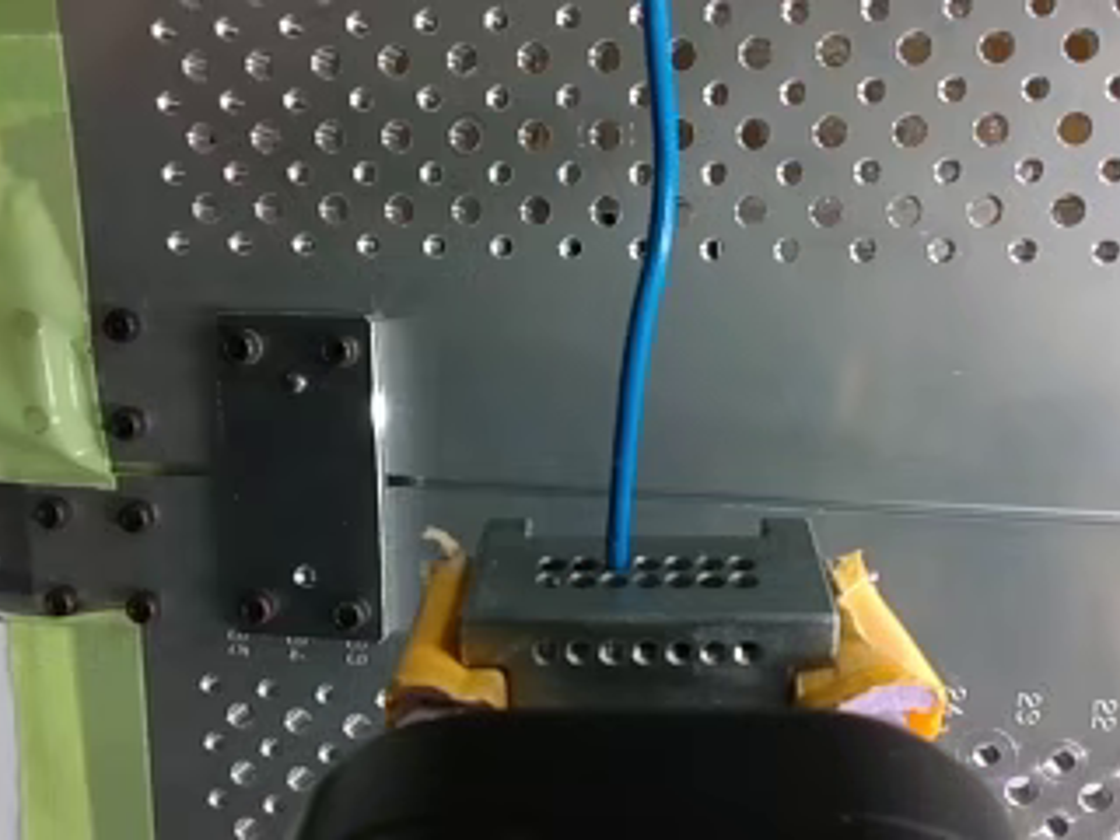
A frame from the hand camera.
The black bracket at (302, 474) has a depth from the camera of 31.8 cm.
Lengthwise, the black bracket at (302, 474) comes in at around 9.8 cm.
